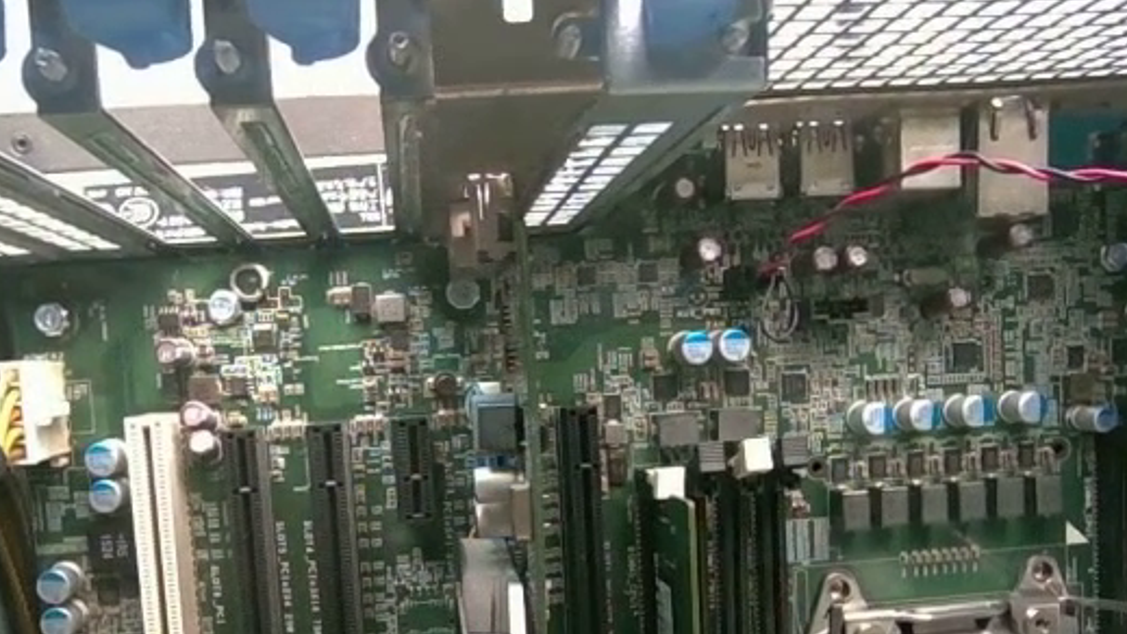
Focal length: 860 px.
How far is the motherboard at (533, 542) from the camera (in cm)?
22.1
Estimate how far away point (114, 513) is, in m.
0.208
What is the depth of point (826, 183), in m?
0.200
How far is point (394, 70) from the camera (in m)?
0.101
